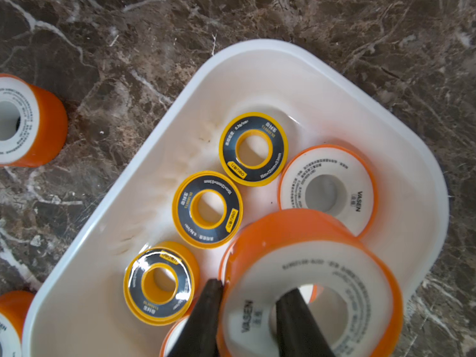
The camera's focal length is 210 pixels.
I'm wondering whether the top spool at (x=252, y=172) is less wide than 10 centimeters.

Yes

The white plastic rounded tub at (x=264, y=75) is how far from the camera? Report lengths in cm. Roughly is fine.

15 centimeters

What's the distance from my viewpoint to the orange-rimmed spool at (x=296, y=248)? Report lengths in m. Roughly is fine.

0.08 meters

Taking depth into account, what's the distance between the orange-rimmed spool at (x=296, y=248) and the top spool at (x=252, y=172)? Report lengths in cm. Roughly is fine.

9 centimeters

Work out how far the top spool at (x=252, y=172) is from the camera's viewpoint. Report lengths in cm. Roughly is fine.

17 centimeters

